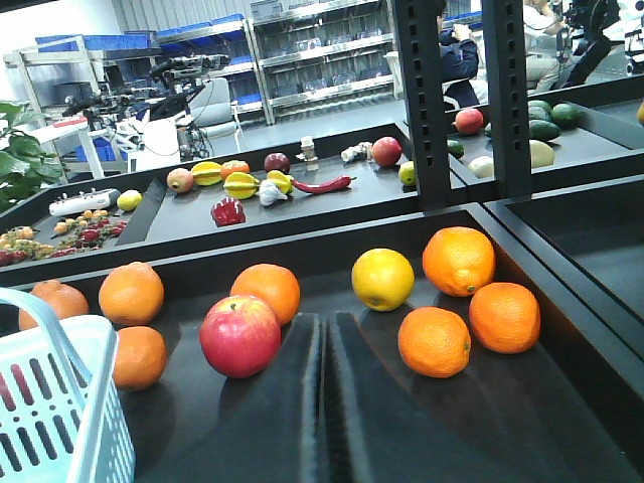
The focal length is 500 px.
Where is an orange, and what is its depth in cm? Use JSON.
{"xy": [434, 341], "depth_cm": 51.2}
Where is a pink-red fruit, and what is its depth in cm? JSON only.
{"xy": [238, 335], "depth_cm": 57.5}
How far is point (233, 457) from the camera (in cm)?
6.4
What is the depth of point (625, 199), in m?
0.78
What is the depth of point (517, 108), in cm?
76.3
